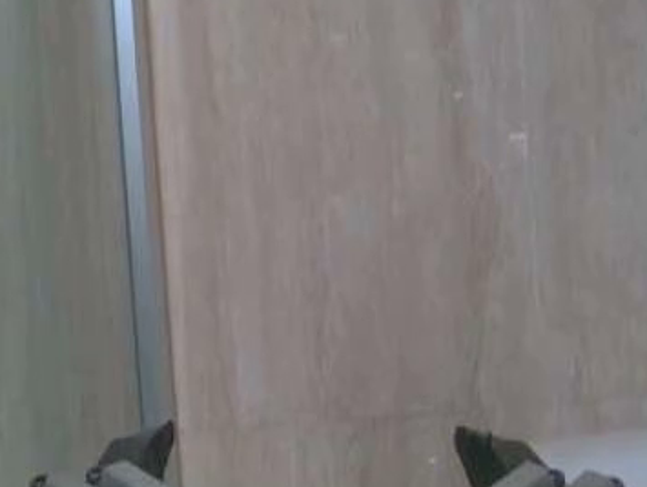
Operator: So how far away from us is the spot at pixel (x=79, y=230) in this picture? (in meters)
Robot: Roughly 0.681 meters.
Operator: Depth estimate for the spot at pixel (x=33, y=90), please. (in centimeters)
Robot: Roughly 67.4 centimeters.
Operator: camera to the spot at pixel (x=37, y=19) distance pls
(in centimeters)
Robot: Roughly 67.3 centimeters.
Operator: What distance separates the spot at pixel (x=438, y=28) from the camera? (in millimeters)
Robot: Roughly 649 millimeters.
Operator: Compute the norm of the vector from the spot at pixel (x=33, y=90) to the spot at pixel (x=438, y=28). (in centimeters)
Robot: Roughly 46.5 centimeters.
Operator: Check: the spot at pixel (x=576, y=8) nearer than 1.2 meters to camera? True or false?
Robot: True.
